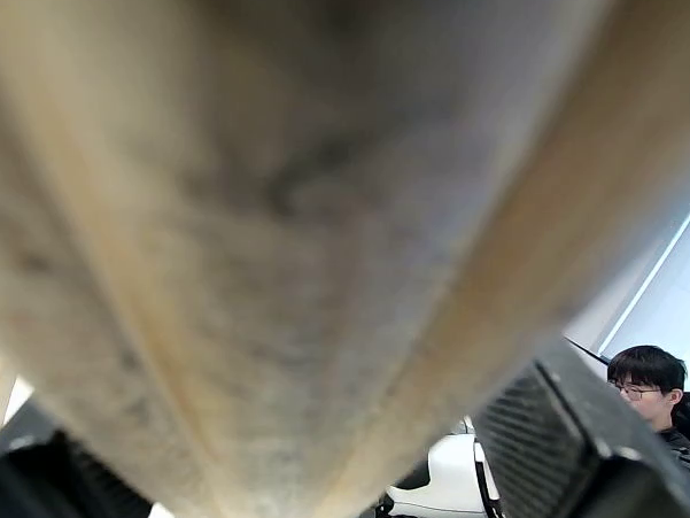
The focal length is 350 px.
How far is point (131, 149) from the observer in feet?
0.120

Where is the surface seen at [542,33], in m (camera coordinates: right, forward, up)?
(0.018, 0.034, 0.021)

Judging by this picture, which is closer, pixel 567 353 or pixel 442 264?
pixel 442 264

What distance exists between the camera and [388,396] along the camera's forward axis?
0.044 meters

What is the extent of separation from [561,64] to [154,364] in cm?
5.5

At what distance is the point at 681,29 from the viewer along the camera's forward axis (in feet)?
0.108

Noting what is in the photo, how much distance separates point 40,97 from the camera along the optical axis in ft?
0.120

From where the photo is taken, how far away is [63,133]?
1.46 inches

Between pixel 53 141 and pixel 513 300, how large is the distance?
54 mm

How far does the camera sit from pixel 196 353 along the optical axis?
41mm

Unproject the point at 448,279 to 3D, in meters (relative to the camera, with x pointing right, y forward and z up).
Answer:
(0.012, 0.039, -0.002)

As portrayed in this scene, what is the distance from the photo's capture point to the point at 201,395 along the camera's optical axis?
0.146 feet

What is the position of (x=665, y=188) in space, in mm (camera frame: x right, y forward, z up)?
(33, 36, 7)

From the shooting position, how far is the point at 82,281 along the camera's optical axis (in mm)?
40

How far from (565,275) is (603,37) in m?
0.023

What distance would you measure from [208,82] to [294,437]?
0.044 m

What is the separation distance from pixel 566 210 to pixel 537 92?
0.012 m

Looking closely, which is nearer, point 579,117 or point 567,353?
point 579,117

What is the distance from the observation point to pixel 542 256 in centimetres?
3.8
